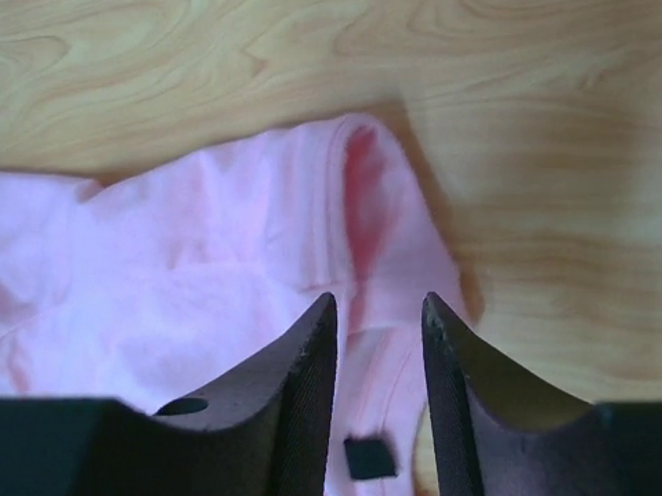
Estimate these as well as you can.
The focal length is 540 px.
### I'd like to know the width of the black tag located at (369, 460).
Close to 1.6 cm.

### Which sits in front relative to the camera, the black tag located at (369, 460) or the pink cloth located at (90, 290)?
That's the black tag.

